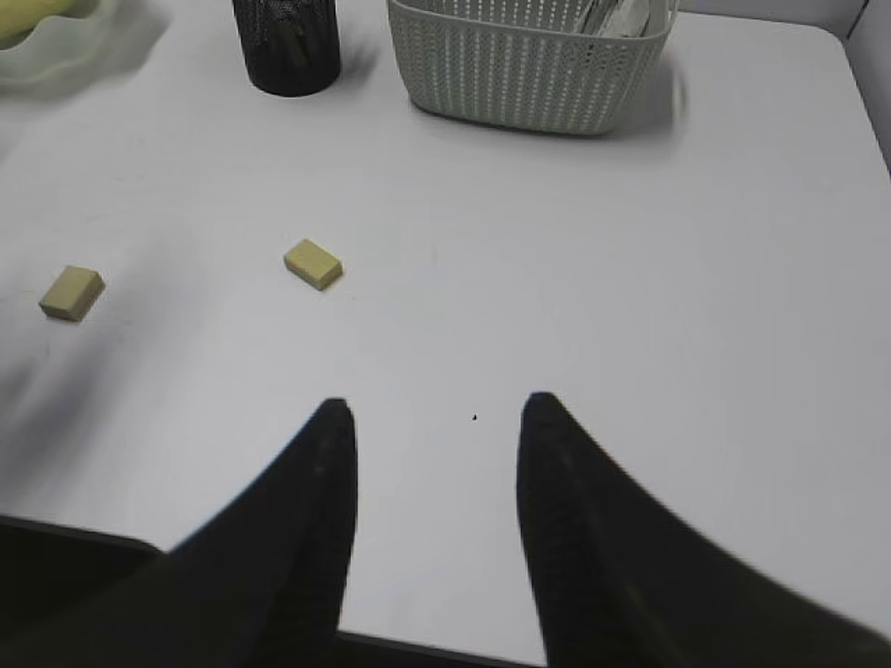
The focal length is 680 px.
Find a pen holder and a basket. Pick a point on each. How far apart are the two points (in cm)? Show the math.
Pen holder: pixel (288, 42), depth ~ 50.7 cm
Basket: pixel (529, 63), depth ~ 45.4 cm
Difference across the image ~ 17.5 cm
Depth difference = 50.7 - 45.4 = 5.3 cm
Straight-line distance = sqrt(difference across the image**2 + depth difference**2) = sqrt(17.5**2 + 5.3**2) = 18.3 cm
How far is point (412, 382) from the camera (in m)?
0.38
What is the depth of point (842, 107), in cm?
53.4
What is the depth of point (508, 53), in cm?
45.1
